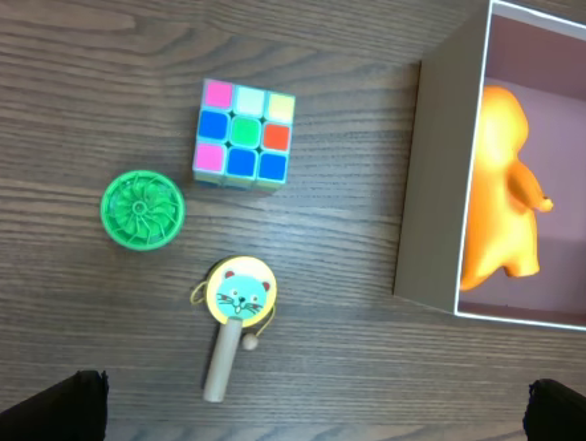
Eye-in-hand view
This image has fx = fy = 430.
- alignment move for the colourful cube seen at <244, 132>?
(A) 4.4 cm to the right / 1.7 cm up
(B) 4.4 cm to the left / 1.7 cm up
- B
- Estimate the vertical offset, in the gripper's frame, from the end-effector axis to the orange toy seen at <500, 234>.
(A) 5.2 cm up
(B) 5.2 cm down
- B
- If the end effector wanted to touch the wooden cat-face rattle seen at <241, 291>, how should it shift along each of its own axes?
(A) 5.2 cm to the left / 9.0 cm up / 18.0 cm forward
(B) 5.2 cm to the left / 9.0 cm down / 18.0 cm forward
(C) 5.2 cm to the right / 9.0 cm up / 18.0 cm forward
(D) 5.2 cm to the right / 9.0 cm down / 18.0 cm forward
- B
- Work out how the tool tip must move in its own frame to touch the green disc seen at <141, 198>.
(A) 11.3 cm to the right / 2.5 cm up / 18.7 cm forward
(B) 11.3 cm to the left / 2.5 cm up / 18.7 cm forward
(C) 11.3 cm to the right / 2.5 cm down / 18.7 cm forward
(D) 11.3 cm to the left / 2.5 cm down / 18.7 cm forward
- D
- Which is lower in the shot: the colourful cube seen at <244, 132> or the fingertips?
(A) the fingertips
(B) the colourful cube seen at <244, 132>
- A
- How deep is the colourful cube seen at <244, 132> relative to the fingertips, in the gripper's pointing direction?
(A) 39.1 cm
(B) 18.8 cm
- B
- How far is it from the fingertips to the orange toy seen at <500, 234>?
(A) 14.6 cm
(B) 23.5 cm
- B
